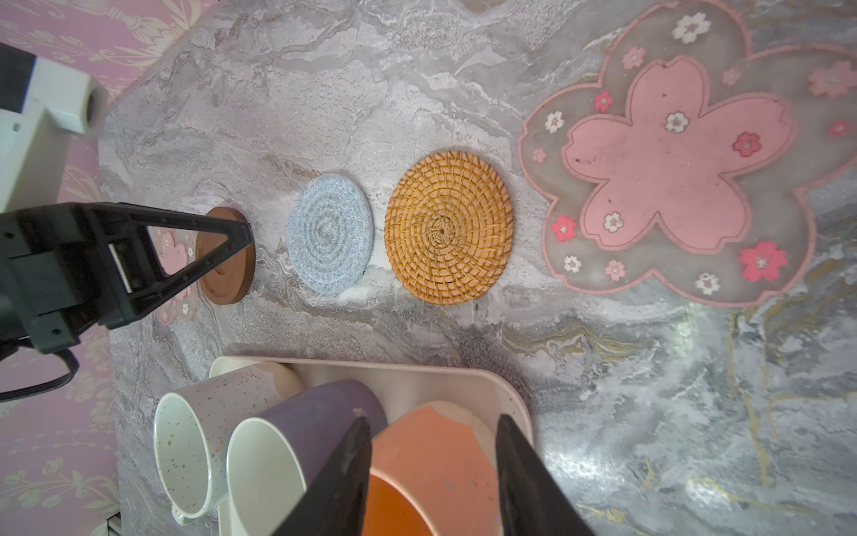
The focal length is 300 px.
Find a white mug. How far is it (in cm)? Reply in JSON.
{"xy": [201, 412], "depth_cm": 22.2}
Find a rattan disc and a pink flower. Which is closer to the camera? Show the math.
Rattan disc: pixel (450, 220), depth ≈ 22.4 cm
Pink flower: pixel (763, 259), depth ≈ 14.6 cm
Compare the depths: 14.6 < 22.4
Closer: pink flower
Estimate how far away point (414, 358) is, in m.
0.245
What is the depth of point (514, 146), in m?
0.205
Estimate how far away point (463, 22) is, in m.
0.221
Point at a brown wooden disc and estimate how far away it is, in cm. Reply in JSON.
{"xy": [227, 282], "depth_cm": 35.4}
